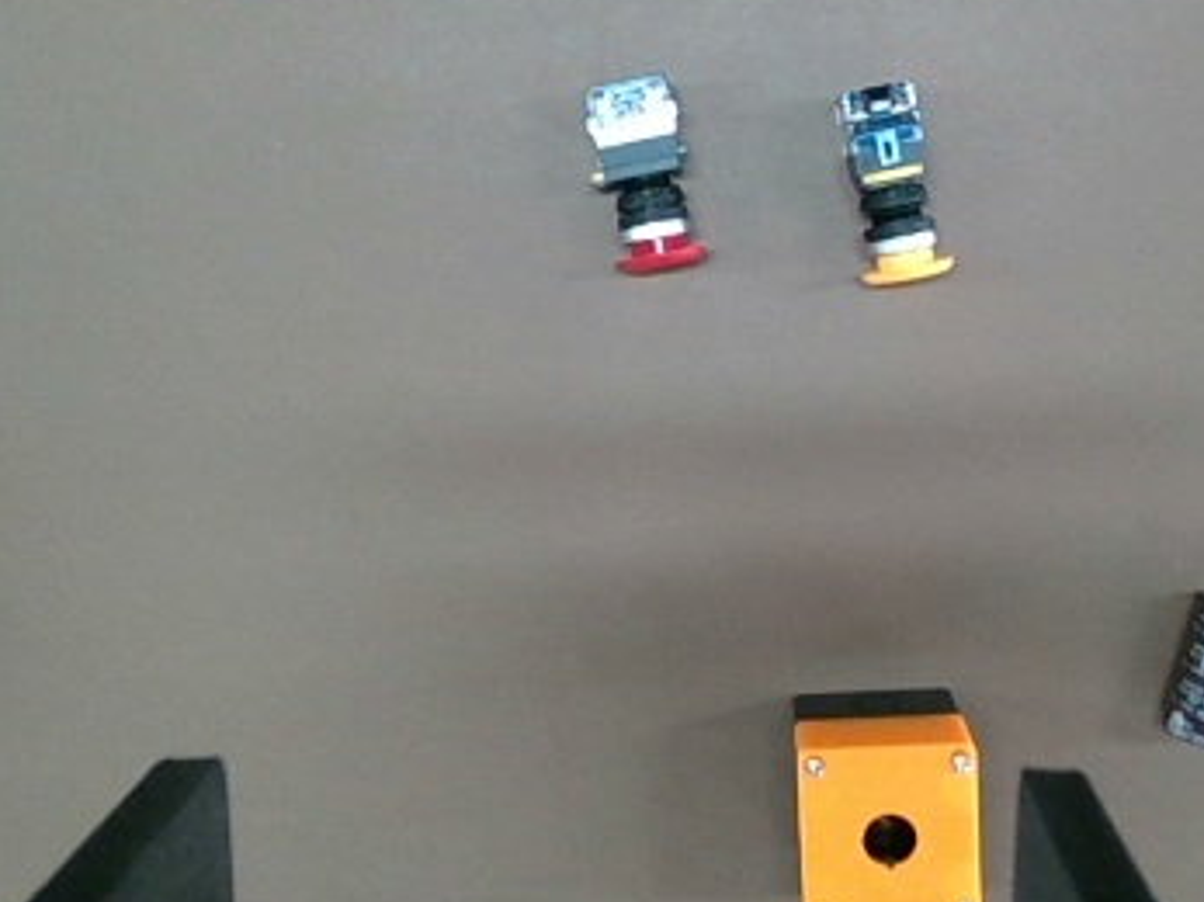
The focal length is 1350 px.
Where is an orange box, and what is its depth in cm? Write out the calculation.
Location: (879, 758)
Endpoints: (801, 816), (978, 809)
Apparent size = √((978 − 801)² + (816 − 809)²) = 177 px
True size ≈ 7.1 cm
Distance from the camera = focal length × true size ÷ apparent size = 1350 × 7.1 ÷ 177 = 54.2 cm
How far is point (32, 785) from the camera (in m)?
0.606
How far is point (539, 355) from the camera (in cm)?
58.5
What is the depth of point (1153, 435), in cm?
58.3
